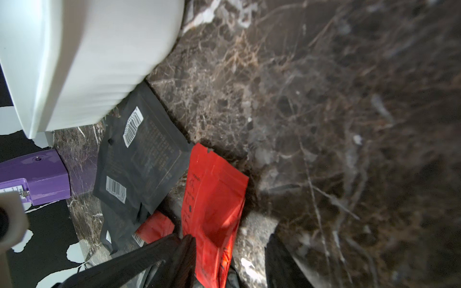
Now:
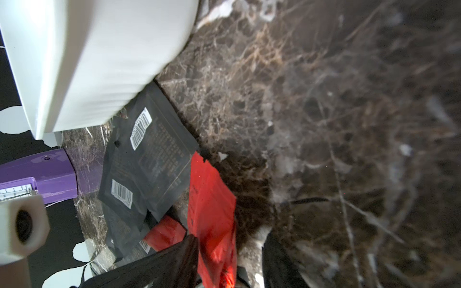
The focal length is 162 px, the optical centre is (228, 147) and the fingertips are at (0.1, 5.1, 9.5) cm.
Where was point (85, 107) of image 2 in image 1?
[78, 106]
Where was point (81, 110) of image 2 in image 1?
[75, 109]
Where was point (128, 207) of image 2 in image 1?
[122, 202]
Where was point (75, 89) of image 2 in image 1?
[68, 89]
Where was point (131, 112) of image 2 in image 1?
[123, 111]
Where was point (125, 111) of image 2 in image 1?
[117, 110]
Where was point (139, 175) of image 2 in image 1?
[132, 171]
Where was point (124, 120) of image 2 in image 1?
[116, 119]
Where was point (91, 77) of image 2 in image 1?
[85, 77]
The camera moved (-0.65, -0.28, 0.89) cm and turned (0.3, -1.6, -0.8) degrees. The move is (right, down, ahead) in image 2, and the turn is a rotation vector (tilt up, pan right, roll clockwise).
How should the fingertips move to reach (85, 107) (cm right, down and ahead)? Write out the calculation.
Same point in image 1: (78, 106)
Lens distortion: small
Corrected for the turn = (78, 106) rotated by (-0.3, 1.6, 0.8) degrees = (87, 106)
Disparity in x = 87 - 85 = 2 px, too small to triangulate
Estimated depth ~ 12.5 cm
Right of the camera ~ -11.1 cm
Down from the camera ~ -2.9 cm
Offset = (right, down, depth) - fingertips = (-11.1, -2.9, 12.5) - (0.1, 5.1, 9.5) = (-11.2, -8.0, 3.0) cm
Would the fingertips close on that exact spot? no
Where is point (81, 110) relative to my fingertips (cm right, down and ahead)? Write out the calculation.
Same point in image 1: (75, 109)
Lens distortion: small
Corrected for the turn = (75, 109) rotated by (-0.3, 1.6, 0.8) degrees = (84, 109)
Disparity in x = 84 - 81 = 3 px, too small to triangulate
Estimated depth ~ 13.0 cm
Right of the camera ~ -11.8 cm
Down from the camera ~ -2.8 cm
Offset = (right, down, depth) - fingertips = (-11.8, -2.8, 13.0) - (0.1, 5.1, 9.5) = (-11.9, -7.9, 3.5) cm
Would the fingertips close on that exact spot? no
